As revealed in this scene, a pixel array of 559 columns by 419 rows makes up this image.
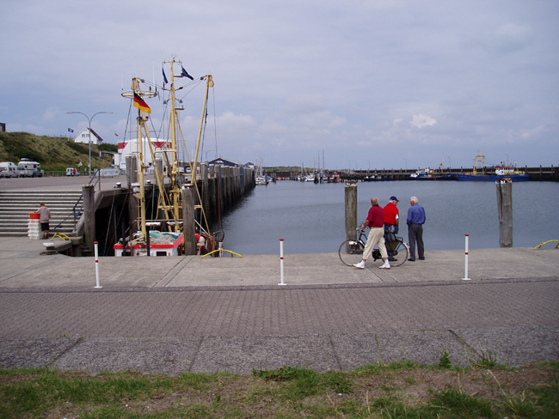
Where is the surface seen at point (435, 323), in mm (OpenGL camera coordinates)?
(2413, -1762, -7656)

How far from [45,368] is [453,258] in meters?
10.4

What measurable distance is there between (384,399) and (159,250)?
47.0ft

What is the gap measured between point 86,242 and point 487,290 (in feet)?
44.6

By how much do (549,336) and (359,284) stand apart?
13.3 feet

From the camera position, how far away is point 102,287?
411 inches

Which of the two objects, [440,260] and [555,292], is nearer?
[555,292]

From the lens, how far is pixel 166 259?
13.6 metres

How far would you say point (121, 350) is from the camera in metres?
6.65

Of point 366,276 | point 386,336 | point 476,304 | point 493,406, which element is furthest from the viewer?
point 366,276

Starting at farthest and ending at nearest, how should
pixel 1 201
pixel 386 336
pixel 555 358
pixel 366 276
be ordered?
pixel 1 201
pixel 366 276
pixel 386 336
pixel 555 358

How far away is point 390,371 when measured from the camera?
564 centimetres

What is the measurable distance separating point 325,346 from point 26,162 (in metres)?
71.5

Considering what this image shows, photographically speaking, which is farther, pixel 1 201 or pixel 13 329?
pixel 1 201

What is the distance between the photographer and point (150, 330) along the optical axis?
7.51 metres

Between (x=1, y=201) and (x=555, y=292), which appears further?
(x=1, y=201)

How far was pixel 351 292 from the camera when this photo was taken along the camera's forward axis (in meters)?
9.77

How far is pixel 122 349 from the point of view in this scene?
21.9 feet

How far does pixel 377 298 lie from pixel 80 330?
5.14m

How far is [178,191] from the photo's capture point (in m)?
24.9

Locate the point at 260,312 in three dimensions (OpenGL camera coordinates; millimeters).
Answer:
(-331, -1759, -8477)

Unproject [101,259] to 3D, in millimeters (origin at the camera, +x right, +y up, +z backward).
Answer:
(-4883, -1383, -13617)

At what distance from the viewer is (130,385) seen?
5273 millimetres
